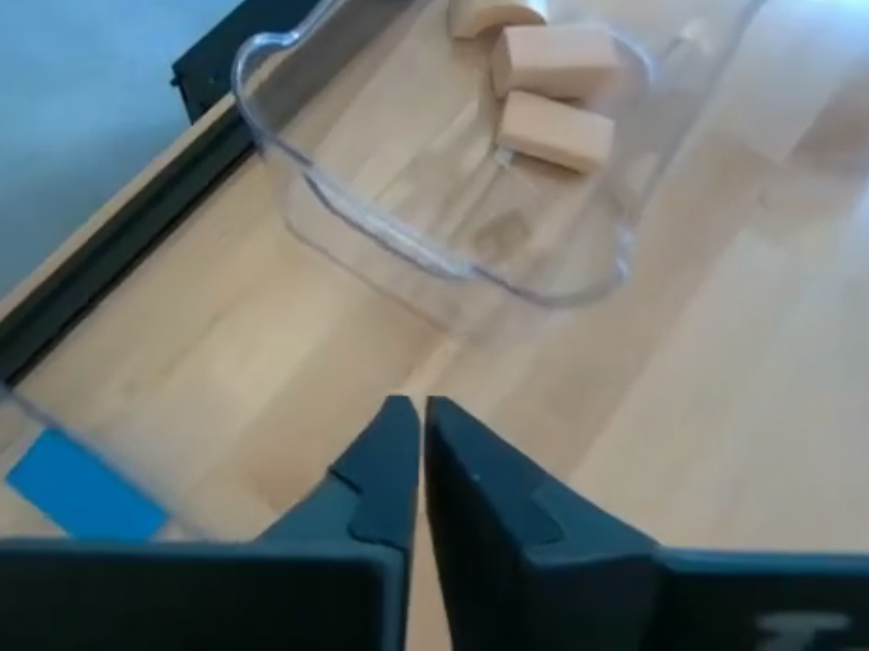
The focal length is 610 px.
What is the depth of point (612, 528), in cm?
6.2
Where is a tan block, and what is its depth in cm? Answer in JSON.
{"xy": [560, 134], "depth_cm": 35.9}
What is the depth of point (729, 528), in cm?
31.1
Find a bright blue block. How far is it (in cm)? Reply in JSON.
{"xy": [60, 475], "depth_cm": 26.6}
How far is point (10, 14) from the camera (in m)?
1.353
